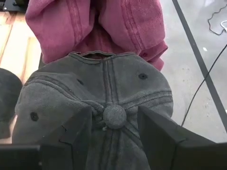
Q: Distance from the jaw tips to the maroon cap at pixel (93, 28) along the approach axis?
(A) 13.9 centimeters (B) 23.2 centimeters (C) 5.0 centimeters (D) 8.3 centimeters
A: (A) 13.9 centimeters
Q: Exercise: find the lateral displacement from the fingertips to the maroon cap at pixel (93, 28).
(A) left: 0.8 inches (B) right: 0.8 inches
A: (A) left: 0.8 inches
